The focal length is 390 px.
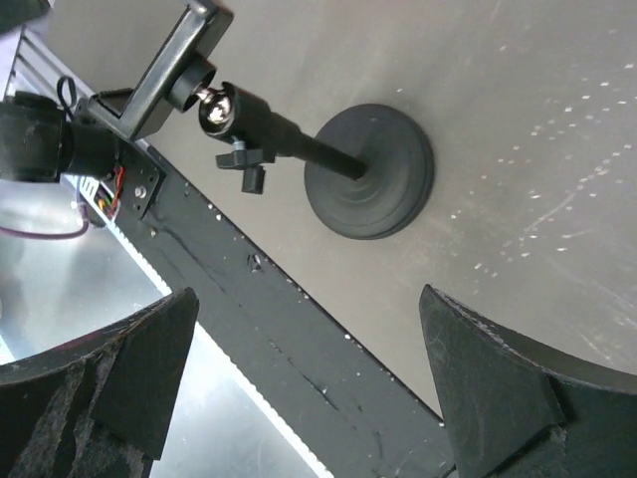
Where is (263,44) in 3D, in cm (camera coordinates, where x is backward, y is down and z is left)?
(-38.2, -19.5, 5.4)

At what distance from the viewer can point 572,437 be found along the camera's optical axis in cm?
6.2

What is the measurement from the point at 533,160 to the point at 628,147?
53 millimetres

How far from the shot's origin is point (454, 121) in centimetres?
29.7

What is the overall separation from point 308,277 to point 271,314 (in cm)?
5.6

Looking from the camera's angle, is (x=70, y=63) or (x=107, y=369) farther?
(x=70, y=63)

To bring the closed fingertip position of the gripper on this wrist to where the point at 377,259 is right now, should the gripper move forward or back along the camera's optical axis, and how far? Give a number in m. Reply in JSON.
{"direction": "forward", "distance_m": 0.182}

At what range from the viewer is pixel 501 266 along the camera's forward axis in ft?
0.932

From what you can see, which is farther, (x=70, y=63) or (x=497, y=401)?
(x=70, y=63)

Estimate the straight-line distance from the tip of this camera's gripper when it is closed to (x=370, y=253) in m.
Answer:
0.192

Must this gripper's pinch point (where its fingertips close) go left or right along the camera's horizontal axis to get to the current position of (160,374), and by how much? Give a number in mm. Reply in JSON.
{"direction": "left", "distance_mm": 42}

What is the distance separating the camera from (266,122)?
19.4 centimetres

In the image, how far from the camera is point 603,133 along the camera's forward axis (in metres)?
0.251

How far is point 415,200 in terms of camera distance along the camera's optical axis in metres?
0.300

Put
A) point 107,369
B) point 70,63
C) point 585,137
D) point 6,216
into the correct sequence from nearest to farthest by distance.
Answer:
point 107,369 < point 585,137 < point 70,63 < point 6,216

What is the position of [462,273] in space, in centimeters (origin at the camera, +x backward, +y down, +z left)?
(-29.8, 2.4, -11.0)

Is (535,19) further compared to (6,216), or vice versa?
(6,216)

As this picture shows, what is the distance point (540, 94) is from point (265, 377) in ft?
1.111

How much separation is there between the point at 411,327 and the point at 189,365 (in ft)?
0.872

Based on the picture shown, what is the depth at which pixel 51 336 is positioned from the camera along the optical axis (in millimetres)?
593

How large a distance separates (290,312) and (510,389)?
303 millimetres

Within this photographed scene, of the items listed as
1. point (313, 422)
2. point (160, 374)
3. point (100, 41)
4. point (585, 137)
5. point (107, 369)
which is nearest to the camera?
point (107, 369)

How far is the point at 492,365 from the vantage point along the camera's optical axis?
0.293ft

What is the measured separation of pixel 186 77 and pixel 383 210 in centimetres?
18.6

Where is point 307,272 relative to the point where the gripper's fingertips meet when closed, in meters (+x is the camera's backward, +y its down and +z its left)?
(-0.217, 0.008, 0.007)

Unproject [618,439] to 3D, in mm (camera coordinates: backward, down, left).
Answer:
(-56, 29, -43)

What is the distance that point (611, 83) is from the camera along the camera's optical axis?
0.248 meters
